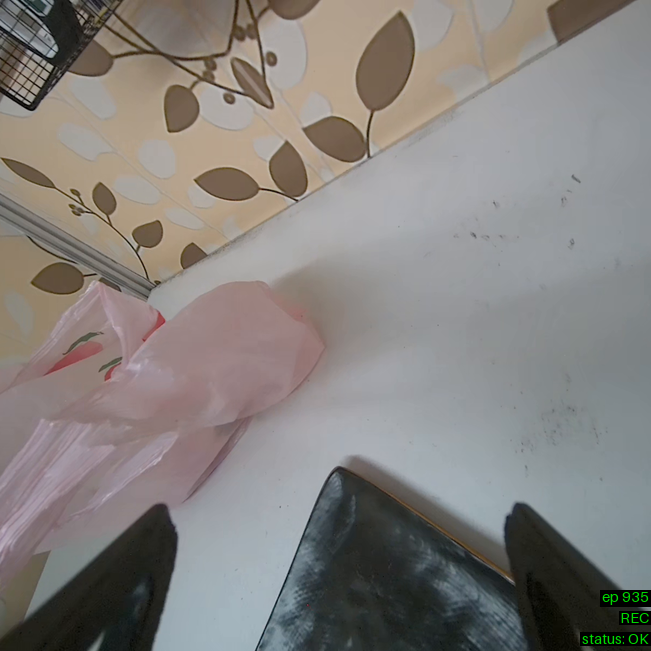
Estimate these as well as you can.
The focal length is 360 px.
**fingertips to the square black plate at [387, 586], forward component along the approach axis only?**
around 9.3cm

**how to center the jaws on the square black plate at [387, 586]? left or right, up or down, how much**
3.8cm right, then 19.8cm down

